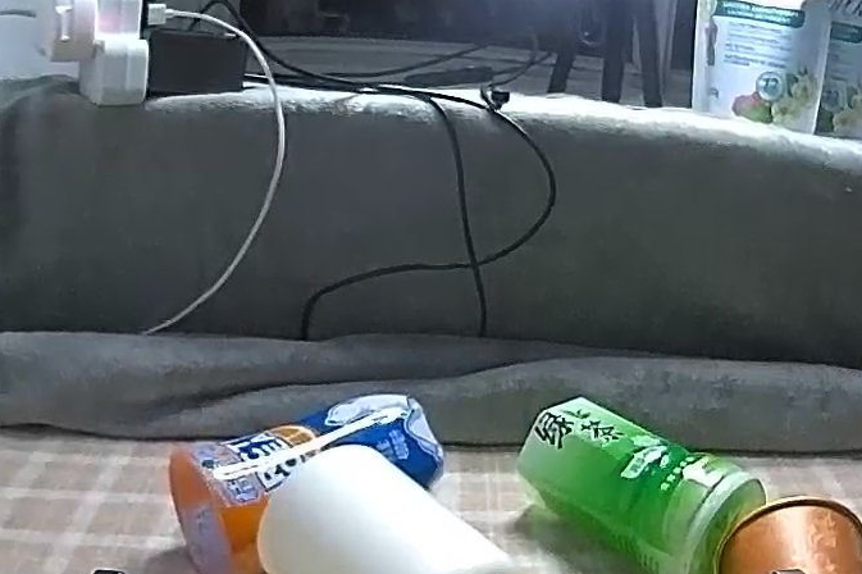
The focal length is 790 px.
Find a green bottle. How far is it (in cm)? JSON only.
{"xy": [652, 499], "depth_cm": 34.2}
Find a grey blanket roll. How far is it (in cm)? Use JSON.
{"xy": [82, 382], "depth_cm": 43.3}
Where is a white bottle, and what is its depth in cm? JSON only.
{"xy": [382, 568], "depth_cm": 27.1}
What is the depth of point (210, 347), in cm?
45.5
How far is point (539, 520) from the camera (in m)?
0.409
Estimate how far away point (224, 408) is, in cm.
45.0
